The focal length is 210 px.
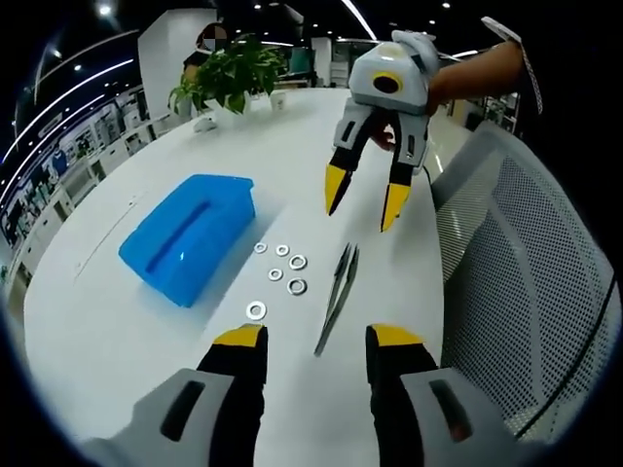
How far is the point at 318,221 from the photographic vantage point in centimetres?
25.8

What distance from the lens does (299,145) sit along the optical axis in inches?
17.22

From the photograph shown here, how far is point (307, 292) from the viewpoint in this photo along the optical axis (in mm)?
190

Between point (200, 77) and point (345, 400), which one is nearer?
point (345, 400)

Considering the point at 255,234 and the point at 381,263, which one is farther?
the point at 255,234

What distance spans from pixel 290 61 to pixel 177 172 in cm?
157.6

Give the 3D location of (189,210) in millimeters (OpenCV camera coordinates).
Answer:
(-190, -35, 267)

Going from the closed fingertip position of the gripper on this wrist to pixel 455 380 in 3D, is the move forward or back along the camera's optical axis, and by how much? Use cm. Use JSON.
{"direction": "back", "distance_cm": 7.0}

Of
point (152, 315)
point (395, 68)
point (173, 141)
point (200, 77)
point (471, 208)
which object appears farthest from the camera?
point (173, 141)

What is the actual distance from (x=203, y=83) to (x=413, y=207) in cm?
66.0

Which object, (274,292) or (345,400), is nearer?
(345,400)

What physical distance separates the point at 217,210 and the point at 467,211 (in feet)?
1.253

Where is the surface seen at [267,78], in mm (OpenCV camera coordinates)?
(-153, -495, 502)

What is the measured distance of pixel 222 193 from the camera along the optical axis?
26.4 centimetres

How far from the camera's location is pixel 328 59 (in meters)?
4.507

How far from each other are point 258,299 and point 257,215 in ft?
0.408

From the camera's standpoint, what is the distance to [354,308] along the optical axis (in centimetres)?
17.6

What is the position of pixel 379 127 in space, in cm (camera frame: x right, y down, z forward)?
(7.5, -12.5, 21.0)

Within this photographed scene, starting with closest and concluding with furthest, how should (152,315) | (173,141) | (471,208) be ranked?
(152,315) < (471,208) < (173,141)

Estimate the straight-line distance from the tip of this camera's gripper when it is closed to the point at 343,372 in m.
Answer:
0.058

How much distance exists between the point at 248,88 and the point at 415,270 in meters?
0.661

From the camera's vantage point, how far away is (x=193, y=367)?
13.1 centimetres

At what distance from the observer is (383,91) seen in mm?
147

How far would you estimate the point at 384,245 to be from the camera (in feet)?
0.744

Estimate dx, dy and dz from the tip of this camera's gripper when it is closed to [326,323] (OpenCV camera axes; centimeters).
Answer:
(0.6, 1.9, 5.2)

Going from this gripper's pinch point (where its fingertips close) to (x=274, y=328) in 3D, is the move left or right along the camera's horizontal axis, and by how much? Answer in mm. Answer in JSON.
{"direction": "left", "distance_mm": 39}

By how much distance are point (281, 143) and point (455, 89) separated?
38.8 centimetres
